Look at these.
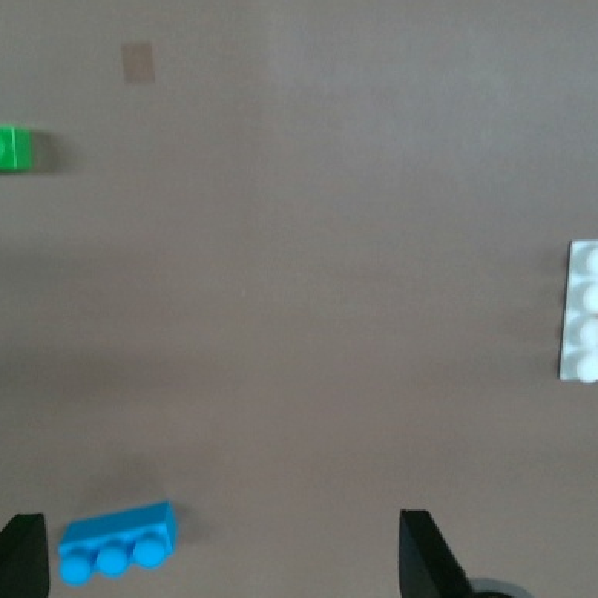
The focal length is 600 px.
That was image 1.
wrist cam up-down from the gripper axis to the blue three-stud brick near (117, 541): down: 177mm
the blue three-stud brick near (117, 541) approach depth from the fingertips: 330mm
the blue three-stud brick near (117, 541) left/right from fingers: left: 116mm
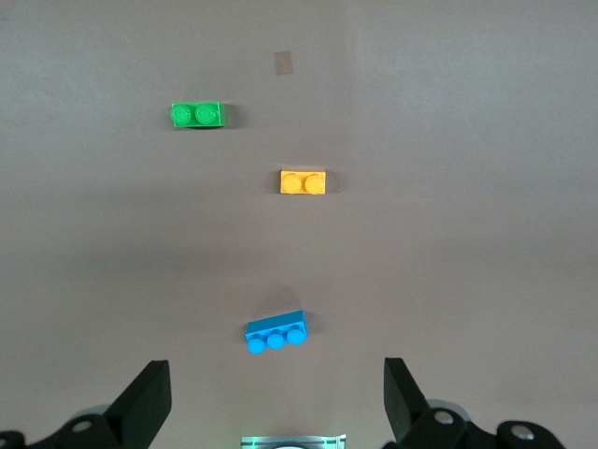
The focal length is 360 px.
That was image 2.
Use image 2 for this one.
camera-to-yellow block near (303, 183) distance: 506mm
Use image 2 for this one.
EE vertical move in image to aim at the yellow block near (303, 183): up
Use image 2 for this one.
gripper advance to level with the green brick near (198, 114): 318mm
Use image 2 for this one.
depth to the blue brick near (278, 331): 568mm
